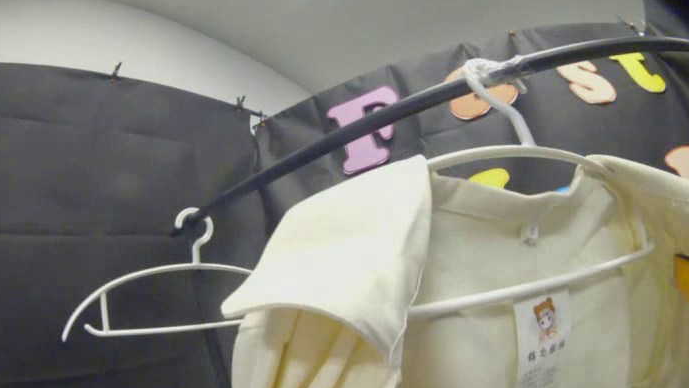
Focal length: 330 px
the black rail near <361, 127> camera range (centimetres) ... 31
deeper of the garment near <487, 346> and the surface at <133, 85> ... surface at <133, 85>
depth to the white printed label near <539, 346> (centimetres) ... 17
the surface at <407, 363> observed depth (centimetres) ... 17
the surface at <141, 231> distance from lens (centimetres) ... 78
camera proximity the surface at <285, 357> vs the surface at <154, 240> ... surface at <285, 357>
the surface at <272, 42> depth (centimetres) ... 240
